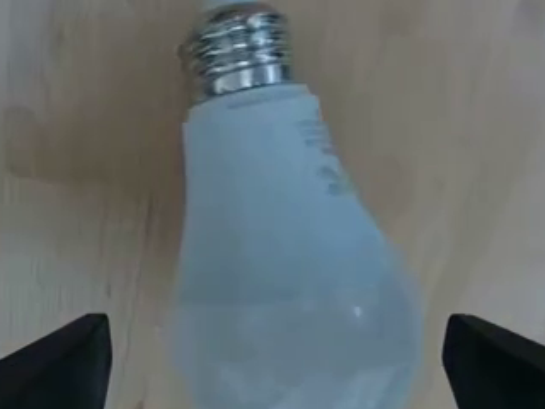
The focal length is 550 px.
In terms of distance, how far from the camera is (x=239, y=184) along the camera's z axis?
4.44 inches

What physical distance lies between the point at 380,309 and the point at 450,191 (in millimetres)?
68

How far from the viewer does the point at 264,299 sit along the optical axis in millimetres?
108

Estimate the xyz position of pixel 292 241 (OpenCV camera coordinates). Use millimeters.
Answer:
(4, 7, 109)

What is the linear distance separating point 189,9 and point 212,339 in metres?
0.078

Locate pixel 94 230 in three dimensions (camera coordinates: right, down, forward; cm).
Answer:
(-4.7, 0.7, 14.3)

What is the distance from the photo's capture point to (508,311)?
184mm

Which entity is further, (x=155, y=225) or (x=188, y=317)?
(x=155, y=225)

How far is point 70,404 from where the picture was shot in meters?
0.081

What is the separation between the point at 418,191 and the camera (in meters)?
0.164

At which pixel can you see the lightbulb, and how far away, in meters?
(288,273), 0.108 meters

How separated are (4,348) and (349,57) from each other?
122 mm

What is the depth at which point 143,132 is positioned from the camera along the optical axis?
0.140 meters

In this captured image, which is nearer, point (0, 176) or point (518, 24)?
point (0, 176)

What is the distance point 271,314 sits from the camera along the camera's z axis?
0.107 m

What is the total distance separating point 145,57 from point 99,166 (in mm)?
29

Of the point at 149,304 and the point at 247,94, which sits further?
the point at 149,304

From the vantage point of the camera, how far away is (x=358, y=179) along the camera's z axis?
15.8cm
